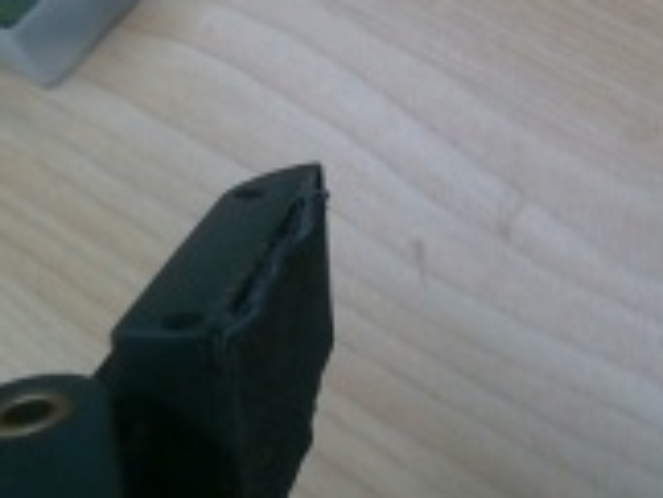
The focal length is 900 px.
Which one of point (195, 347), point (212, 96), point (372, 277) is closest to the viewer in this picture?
point (195, 347)

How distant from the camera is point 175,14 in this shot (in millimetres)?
216

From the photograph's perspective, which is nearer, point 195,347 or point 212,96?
point 195,347

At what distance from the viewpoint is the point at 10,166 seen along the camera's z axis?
20.2 cm

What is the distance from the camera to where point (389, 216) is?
7.23 inches

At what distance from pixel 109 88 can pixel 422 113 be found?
7.0 cm

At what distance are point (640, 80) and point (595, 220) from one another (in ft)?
0.123

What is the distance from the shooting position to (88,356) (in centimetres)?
18.0

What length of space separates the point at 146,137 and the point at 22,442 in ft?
0.453

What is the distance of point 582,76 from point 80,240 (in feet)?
0.362

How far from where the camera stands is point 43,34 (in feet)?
0.675

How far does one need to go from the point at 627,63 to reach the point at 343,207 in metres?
0.071

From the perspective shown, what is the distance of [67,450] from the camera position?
0.222 feet

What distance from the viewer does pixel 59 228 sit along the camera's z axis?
0.194 meters

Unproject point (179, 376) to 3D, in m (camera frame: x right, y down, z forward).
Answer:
(-0.011, 0.009, 0.072)

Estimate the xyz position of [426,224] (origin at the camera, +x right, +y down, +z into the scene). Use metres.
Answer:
(0.020, -0.005, 0.181)

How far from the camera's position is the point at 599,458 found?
15.6cm

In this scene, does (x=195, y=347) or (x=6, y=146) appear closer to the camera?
(x=195, y=347)

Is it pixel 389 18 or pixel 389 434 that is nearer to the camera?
pixel 389 434

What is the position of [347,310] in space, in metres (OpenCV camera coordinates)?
(0.004, 0.012, 0.176)

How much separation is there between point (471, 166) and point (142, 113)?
7.3cm

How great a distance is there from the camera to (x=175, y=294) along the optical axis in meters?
0.077

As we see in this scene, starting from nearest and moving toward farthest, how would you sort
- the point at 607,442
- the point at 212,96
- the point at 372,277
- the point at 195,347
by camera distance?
the point at 195,347
the point at 607,442
the point at 372,277
the point at 212,96
